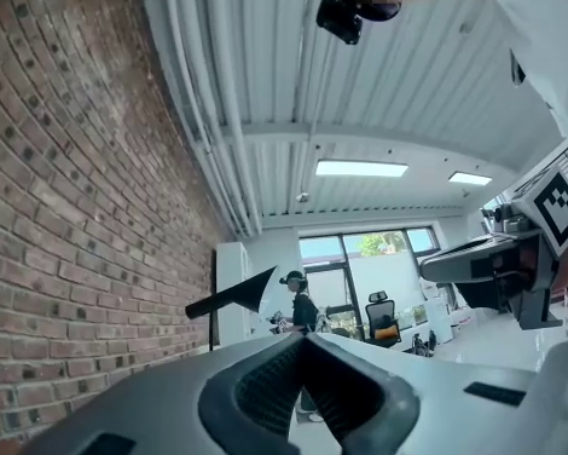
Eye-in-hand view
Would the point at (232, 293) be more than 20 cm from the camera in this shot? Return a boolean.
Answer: True
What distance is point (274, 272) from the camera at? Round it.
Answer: Around 48 cm.
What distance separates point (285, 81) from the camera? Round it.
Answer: Around 145 cm.
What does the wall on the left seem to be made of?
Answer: It seems to be made of reddish-brown bricks.
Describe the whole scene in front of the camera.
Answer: The view looks past a dark gripper into a bright room with a brick wall on the left and a pale ribbed ceiling with lights and pipes. A person in dark clothing stands in the background near an office chair and large windows. Part of a robotic device with a black and white marker is on the right.
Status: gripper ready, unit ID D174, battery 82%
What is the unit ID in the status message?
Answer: The unit ID is D174.
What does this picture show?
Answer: It shows a wide-angle view over a dark gripper of a bright room with a brick wall, a person, an office chair and some robotic equipment.
